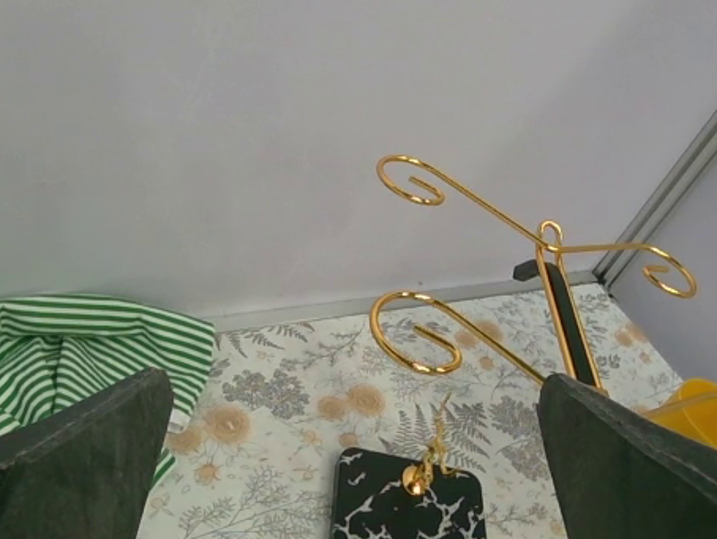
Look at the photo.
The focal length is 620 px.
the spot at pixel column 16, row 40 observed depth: 40 centimeters
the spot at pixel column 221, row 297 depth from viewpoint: 65 centimeters
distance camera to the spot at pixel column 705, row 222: 85 centimeters
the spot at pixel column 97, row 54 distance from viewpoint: 42 centimeters
